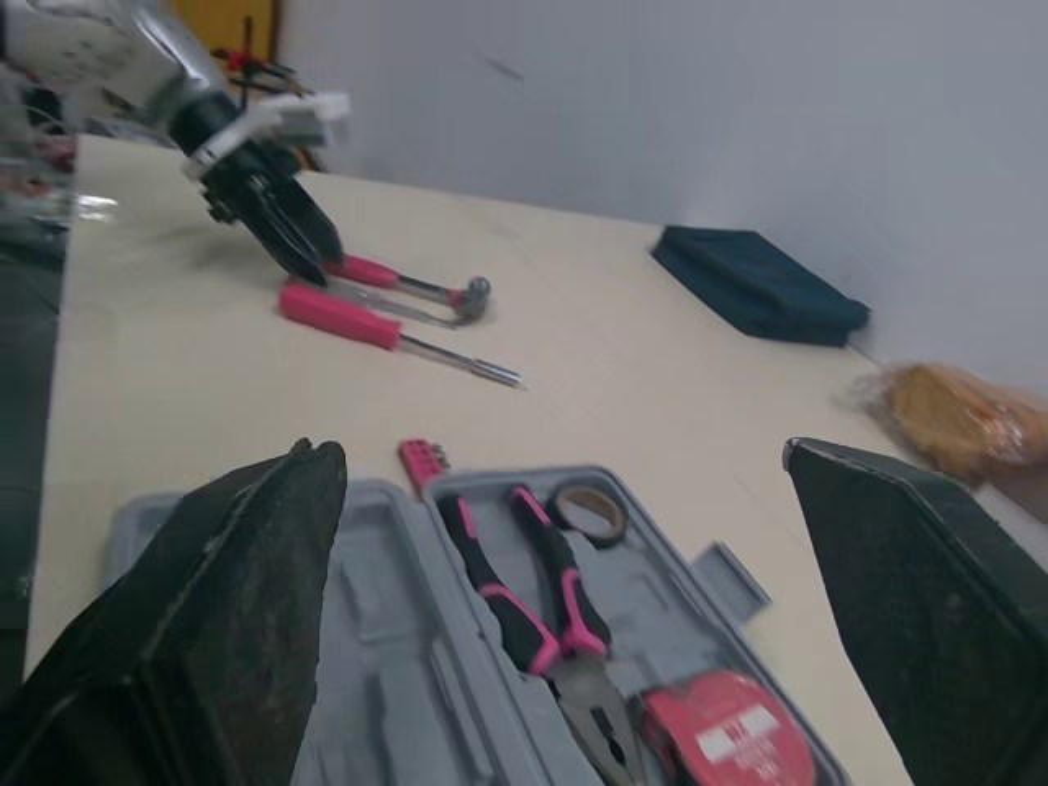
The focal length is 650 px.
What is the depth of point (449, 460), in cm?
38.2
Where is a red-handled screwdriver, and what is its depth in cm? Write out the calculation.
Location: (311, 307)
Edges: (280, 295), (521, 381)
Span in pixels = sqrt((521 - 280)^2 + (381 - 295)^2) = 256 px
Real span: about 17.7 cm
Distance = focal length * real span / span in pixels = 650 * 17.7 / 256 = 44.9 cm
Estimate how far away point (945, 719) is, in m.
0.065
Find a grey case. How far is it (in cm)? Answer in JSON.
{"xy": [423, 703], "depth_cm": 23.4}
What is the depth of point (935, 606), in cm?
6.6
